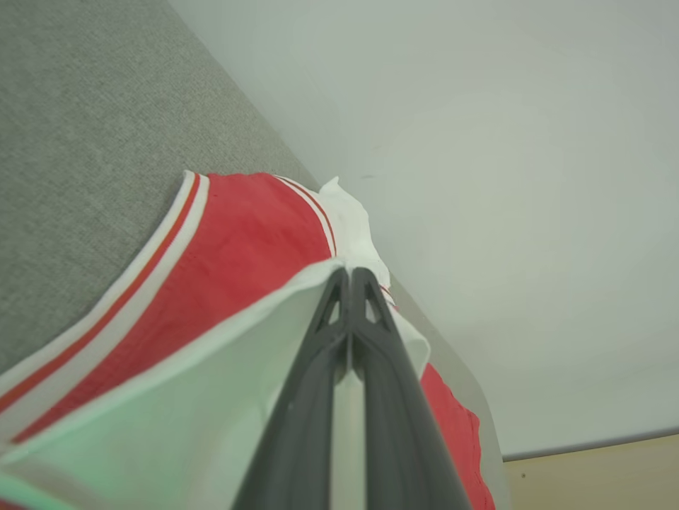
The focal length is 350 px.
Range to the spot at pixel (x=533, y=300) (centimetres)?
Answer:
Around 63.2 centimetres
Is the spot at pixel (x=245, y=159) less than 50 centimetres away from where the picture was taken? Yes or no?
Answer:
Yes
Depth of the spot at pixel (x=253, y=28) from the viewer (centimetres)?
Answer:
Around 40.0 centimetres
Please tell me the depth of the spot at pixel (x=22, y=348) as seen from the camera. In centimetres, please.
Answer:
Around 10.2 centimetres
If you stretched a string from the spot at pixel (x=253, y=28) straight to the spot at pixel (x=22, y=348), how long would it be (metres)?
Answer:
Around 0.414 metres
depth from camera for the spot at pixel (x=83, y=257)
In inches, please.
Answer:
Around 5.0 inches
